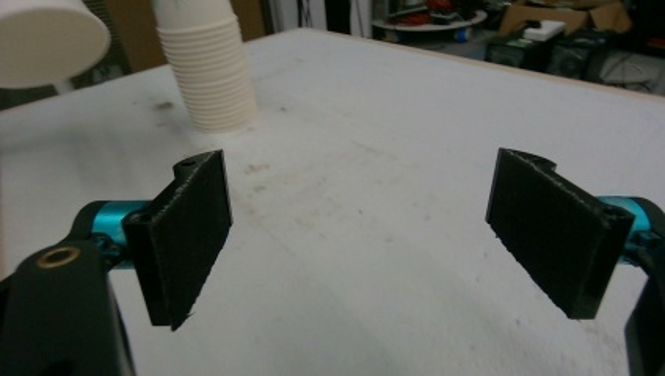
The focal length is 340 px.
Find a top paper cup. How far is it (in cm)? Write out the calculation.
Pixel: (184, 18)
Endpoints: (156, 15), (234, 15)
Apparent size = 234 - 156 = 78 px
Physical size ~ 6.6 cm
Depth = focal length * physical size / apparent size = 340 * 6.6 / 78 = 28.8 cm
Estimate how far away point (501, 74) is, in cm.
40.8
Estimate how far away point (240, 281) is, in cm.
19.6
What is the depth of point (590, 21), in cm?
155.9
